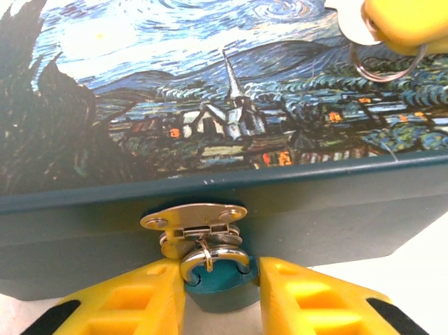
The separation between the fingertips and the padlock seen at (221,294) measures 7 mm.
